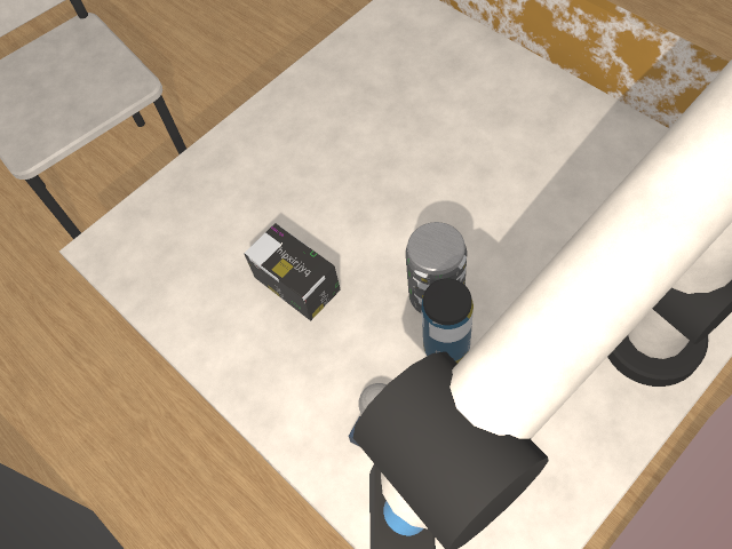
distance from camera to the jar at pixel [447, 318] = 94.3 cm.
the point at [136, 257] observed depth = 121.2 cm.
depth to the box at pixel [293, 271] = 108.3 cm.
the point at [136, 257] to the box at pixel [293, 271] straight line = 30.0 cm.
